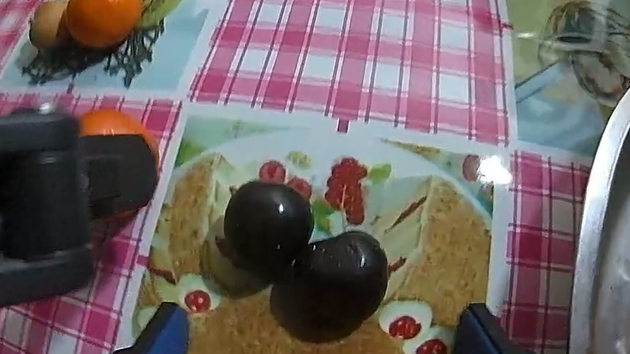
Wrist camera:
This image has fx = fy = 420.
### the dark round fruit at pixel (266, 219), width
Around 2.5 centimeters, I'd say.

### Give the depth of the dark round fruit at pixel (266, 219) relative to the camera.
It's about 11.6 centimeters away.

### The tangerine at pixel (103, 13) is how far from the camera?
The tangerine at pixel (103, 13) sits about 14.3 centimeters away.

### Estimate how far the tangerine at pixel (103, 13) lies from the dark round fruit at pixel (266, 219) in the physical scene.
It comes to 11.3 centimeters.

